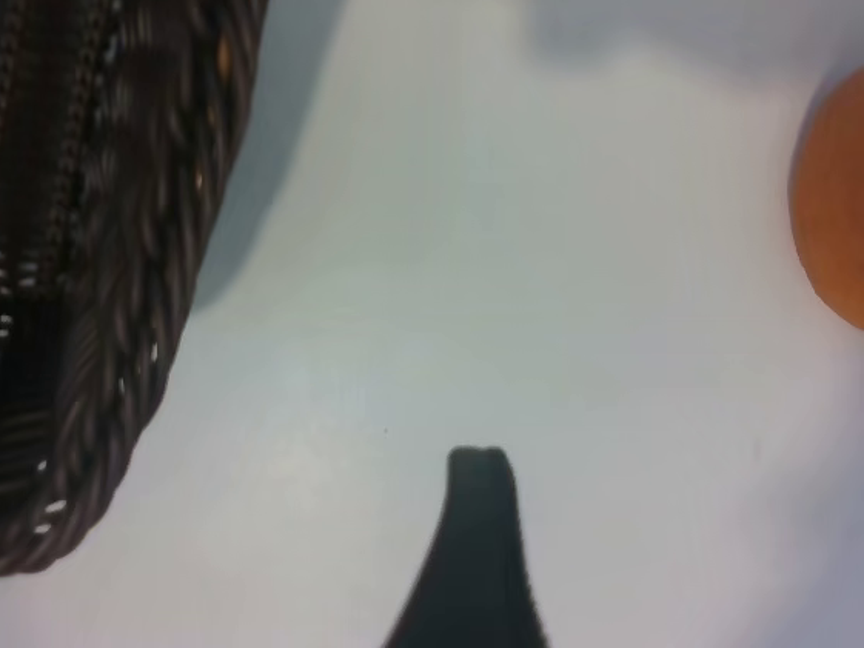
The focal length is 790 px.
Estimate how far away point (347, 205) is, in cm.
22.9
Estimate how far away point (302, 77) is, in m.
0.23
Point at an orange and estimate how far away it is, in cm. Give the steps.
Position in the image: (837, 216)
Edge pixels: (826, 77), (826, 303)
Span in the image = 303 - 77 = 226 px
Actual span ≈ 6.3 cm
Depth = focal length × actual span / span in the image = 790 × 6.3 / 226 = 22.0 cm
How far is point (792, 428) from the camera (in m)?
0.23
